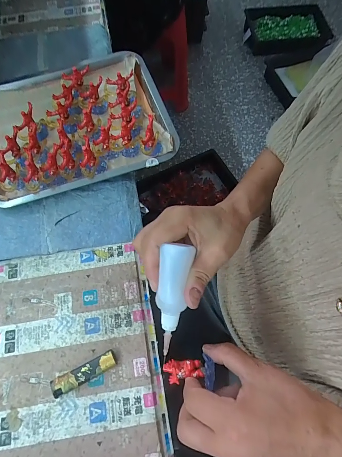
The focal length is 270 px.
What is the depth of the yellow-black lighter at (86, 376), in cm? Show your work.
Opposite edges: (51, 390), (115, 357)
Real span: about 8.7 cm
Span in the image = sqrt((115 - 51)^2 + (390 - 357)^2) = 72 px
Depth = focal length * real span / span in the image = 270 * 8.7 / 72 = 32.6 cm
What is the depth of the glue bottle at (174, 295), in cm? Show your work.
Opposite edges: (183, 244), (164, 362)
Real span: about 11.2 cm
Span in the image = sqrt((183 - 164)^2 + (362 - 244)^2) = 120 px
Depth = focal length * real span / span in the image = 270 * 11.2 / 120 = 25.2 cm
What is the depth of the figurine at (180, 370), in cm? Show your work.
Opposite edges: (163, 372), (200, 361)
Real span: about 4.0 cm
Span in the image = sqrt((200 - 163)^2 + (372 - 361)^2) = 39 px
Depth = focal length * real span / span in the image = 270 * 4.0 / 39 = 27.7 cm
